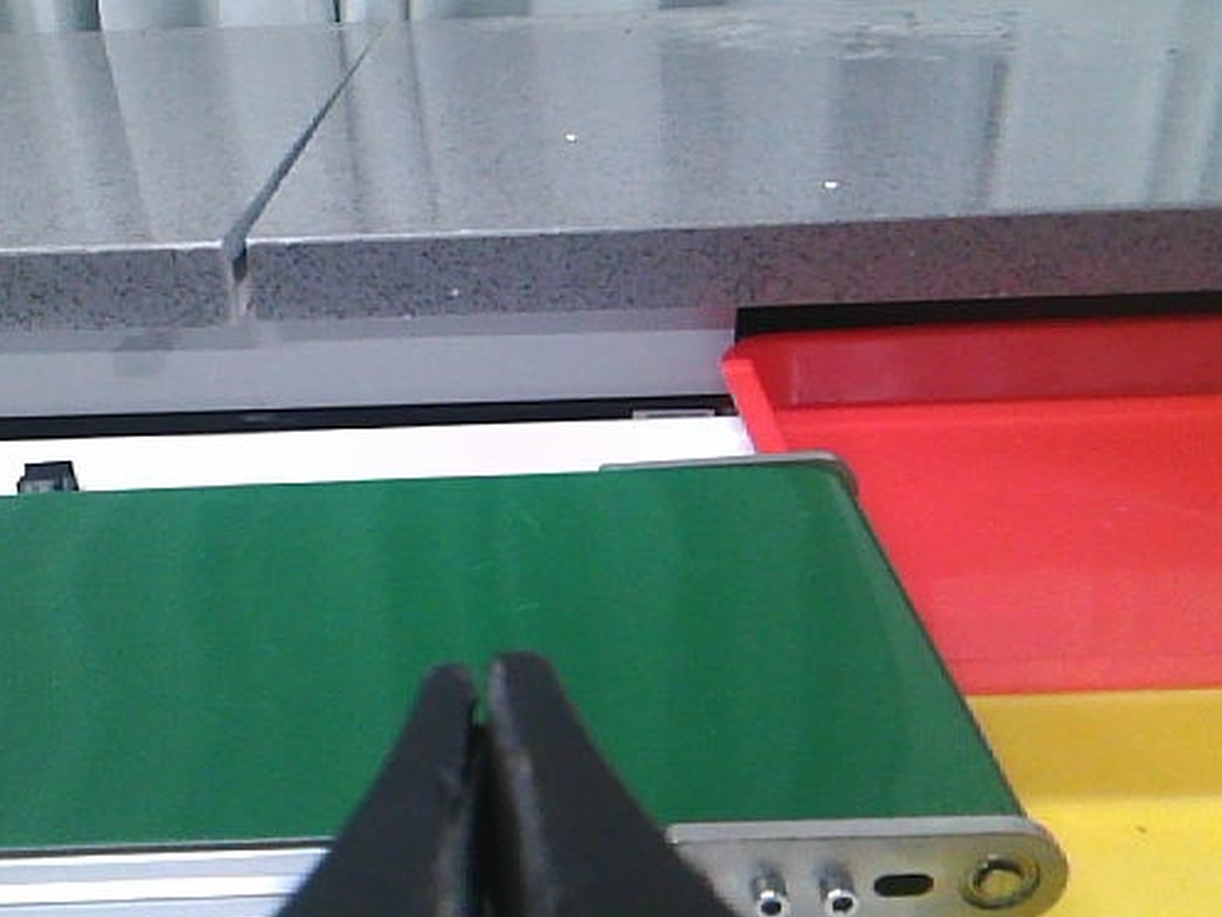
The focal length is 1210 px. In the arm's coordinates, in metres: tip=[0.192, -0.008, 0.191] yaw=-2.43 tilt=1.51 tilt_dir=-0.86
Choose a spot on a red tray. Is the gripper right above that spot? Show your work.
Red tray: at (1063, 476)
Where the gripper would land: below the image
Offset right in the image: about 0.229 m
Offset up in the image: about 0.354 m
Image right, in the arm's axes = (cos(yaw), sin(yaw)) = (cos(-2.43), sin(-2.43)) = (-0.757, -0.653)
Image up, in the arm's axes = (-sin(yaw), cos(yaw)) = (0.653, -0.757)
Move = offset right * image right + offset up * image up = 0.229 * (-0.757, -0.653) + 0.354 * (0.653, -0.757) = (0.058, -0.418) m
Target = tip + move = (0.192, -0.008) + (0.058, -0.418) = (0.250, -0.426) m
Length of the move = sqrt(0.058^2 + (-0.418)^2) = 0.422 m
Lined up (within 0.02 m)? 0.422 >= 0.02, so no
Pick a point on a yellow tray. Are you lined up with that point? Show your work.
Yellow tray: at (1146, 785)
Where the gripper would land: below the image
Offset right in the image: about 0.176 m
Offset up in the image: about 0.177 m
Image right, in the arm's axes = (cos(yaw), sin(yaw)) = (cos(-2.43), sin(-2.43)) = (-0.757, -0.653)
Image up, in the arm's axes = (-sin(yaw), cos(yaw)) = (0.653, -0.757)
Move = offset right * image right + offset up * image up = 0.176 * (-0.757, -0.653) + 0.177 * (0.653, -0.757) = (-0.018, -0.249) m
Target = tip + move = (0.192, -0.008) + (-0.018, -0.249) = (0.174, -0.257) m
Length of the move = sqrt((-0.018)^2 + (-0.249)^2) = 0.250 m
Lined up (within 0.02 m)? 0.250 >= 0.02, so no
